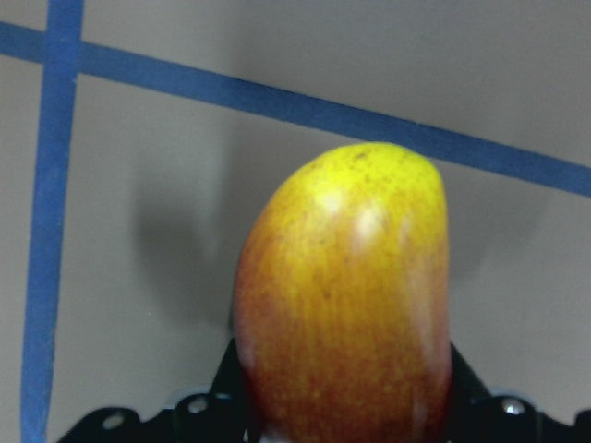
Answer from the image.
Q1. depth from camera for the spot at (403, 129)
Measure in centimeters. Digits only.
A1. 15.0

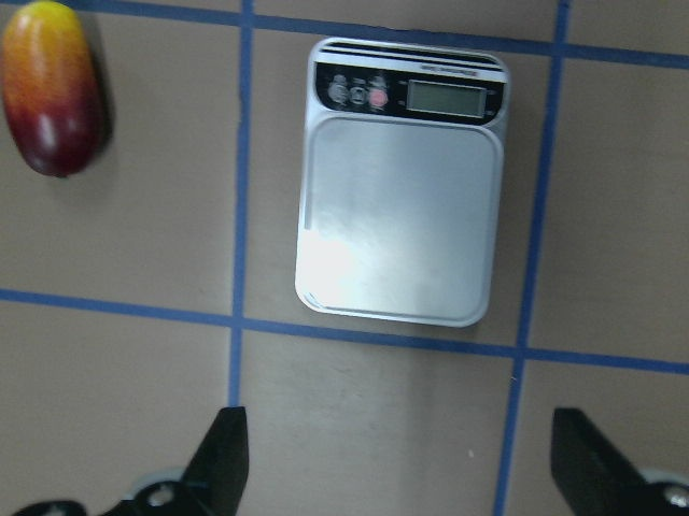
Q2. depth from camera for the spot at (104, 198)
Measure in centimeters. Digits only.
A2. 42.7

